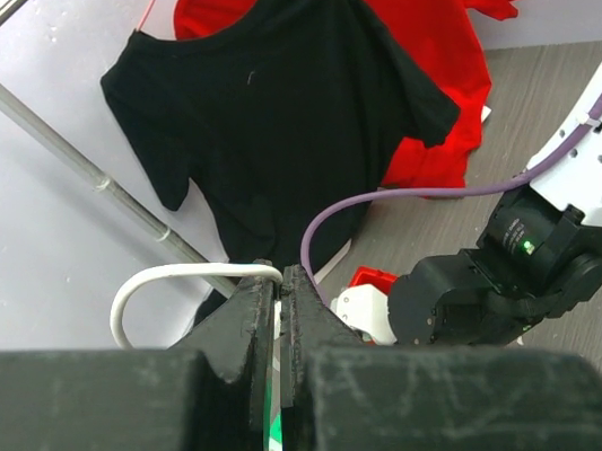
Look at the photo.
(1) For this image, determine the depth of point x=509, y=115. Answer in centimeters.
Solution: 77.5cm
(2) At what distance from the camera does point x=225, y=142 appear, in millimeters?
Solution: 719mm
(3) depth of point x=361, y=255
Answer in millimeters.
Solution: 764mm
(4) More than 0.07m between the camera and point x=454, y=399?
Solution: nope
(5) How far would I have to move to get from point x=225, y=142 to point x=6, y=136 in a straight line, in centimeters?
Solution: 29.1cm
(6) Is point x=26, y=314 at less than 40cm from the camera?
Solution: nope
